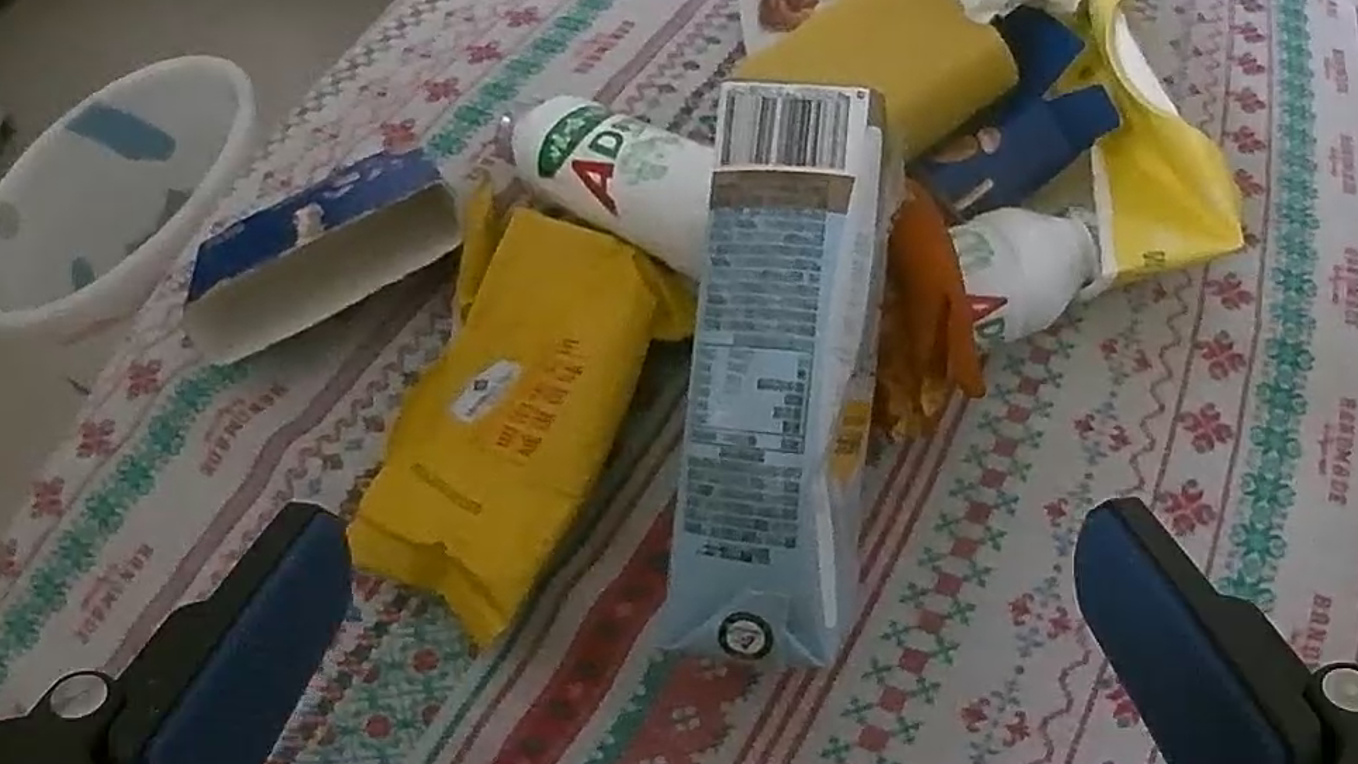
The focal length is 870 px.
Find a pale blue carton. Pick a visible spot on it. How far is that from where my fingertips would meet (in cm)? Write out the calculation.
Where the fingertips would meet: pixel (726, 499), depth ≈ 12.9 cm
Pale blue carton: pixel (784, 384), depth ≈ 16.1 cm
Forward = object depth - fingertip depth = 16.1 - 12.9 = 3.2 cm
Right of the fingertips ≈ 1.1 cm
Down from the fingertips ≈ -1.3 cm
Straight-line distance = √(forward² + right² + down²) = √(3.2² + 1.1² + (-1.3)²) = 3.6 cm
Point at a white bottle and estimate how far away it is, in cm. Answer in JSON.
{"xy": [615, 173], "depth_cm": 24.5}
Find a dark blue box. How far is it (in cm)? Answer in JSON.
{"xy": [320, 258], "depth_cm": 23.9}
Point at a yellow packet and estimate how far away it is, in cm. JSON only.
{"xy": [517, 412], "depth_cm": 22.2}
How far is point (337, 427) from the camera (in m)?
0.24
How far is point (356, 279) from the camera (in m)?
0.25
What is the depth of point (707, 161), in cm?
23.4
